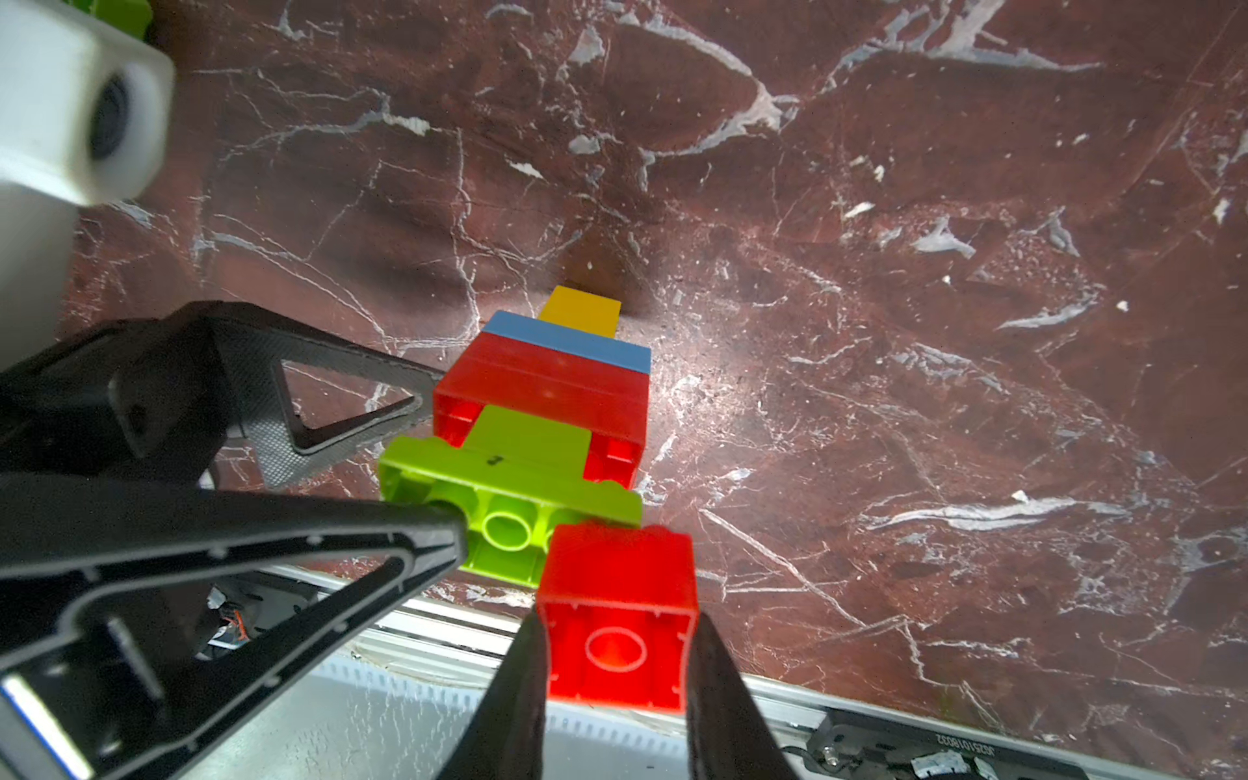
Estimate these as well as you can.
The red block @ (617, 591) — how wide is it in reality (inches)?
Around 1.3 inches, I'd say.
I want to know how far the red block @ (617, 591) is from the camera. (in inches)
It's roughly 3.4 inches from the lens.
